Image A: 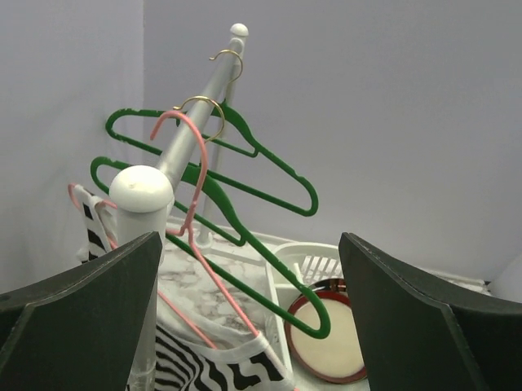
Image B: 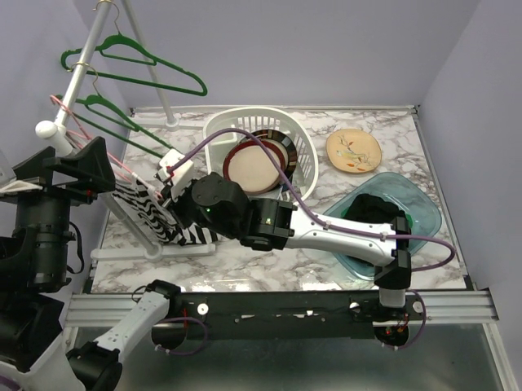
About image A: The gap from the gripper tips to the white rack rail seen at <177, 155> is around 10.8 cm.
